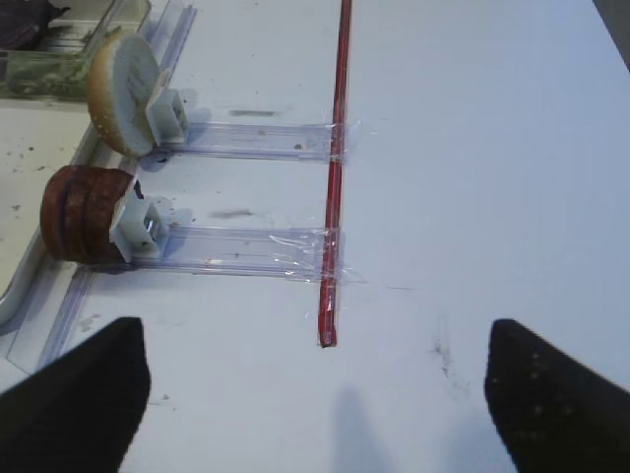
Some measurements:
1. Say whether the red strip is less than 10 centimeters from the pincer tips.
No.
